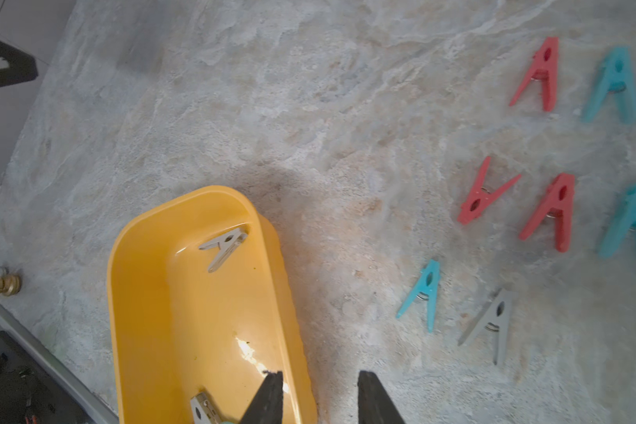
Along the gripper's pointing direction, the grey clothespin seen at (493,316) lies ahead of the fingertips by 9.4cm.
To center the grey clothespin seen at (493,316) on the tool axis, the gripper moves 13.4cm to the right and 5.8cm down.
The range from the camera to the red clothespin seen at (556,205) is 20.0cm.
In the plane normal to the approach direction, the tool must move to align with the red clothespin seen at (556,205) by 17.9cm to the right and 1.6cm up.
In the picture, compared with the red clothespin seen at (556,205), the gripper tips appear lower.
